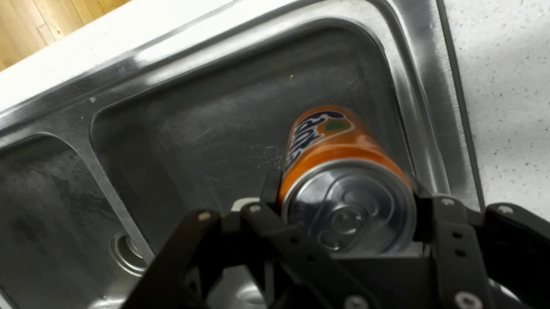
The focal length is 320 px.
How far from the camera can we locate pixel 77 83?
335 millimetres

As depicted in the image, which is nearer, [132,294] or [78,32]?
[132,294]

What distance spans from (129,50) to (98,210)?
1.330 ft

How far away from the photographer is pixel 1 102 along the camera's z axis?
0.377m

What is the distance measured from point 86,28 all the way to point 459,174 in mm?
374

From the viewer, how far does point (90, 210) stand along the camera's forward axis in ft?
1.966

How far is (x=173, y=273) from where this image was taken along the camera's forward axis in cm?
8.9

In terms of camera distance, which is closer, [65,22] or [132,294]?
[132,294]

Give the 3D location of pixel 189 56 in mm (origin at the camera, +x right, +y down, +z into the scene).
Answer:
(-82, -92, 296)

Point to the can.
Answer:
[343,179]

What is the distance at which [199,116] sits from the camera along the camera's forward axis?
455mm

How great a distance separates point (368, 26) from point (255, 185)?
292 mm

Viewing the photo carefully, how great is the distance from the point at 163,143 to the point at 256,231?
15.81 inches

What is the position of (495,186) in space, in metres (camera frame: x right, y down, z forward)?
(0.196, 0.028, 0.283)

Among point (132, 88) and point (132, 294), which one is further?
point (132, 88)

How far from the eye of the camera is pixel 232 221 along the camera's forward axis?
0.398 feet

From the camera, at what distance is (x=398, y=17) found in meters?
0.248

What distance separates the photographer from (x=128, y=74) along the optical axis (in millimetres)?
316
